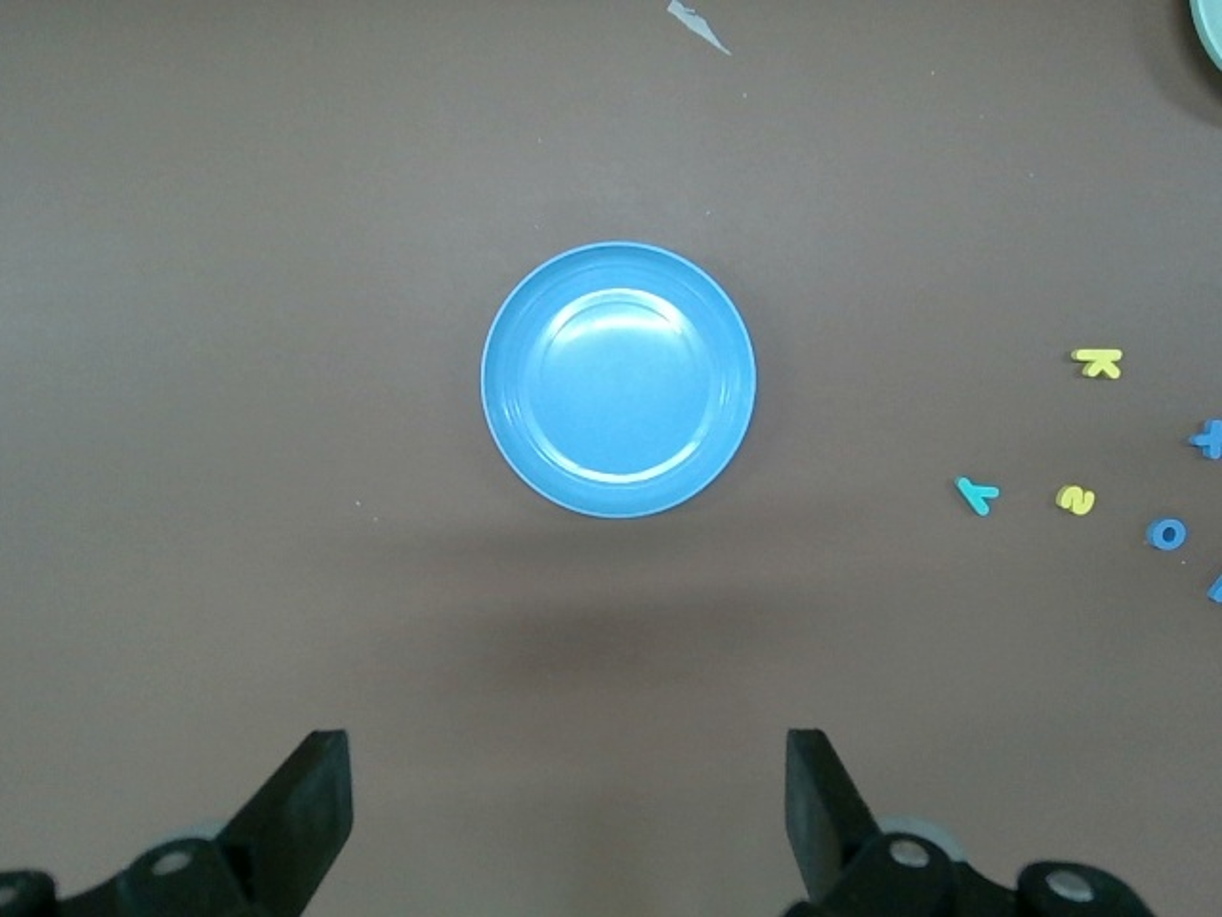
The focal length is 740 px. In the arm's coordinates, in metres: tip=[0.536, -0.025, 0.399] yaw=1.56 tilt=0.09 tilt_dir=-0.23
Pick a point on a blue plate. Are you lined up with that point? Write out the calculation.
Blue plate: at (617, 352)
Going straight down, the gripper lands at: (613, 458)
Error right in the image ≈ 0.004 m
Error up in the image ≈ 0.078 m
Image right, in the arm's axes = (cos(yaw), sin(yaw)) = (cos(1.56), sin(1.56)) = (0.011, 1.000)
Image up, in the arm's axes = (-sin(yaw), cos(yaw)) = (-1.000, 0.011)
Move = error right · image right + error up · image up = 0.004 · (0.011, 1.000) + 0.078 · (-1.000, 0.011) = (-0.078, 0.005) m
Target = tip + move = (0.536, -0.025) + (-0.078, 0.005) = (0.458, -0.020) m
Distance to move = √((-0.078)² + 0.005²) = 0.078 m
Lined up (within 0.02 m)? 0.078 ≥ 0.02, so no
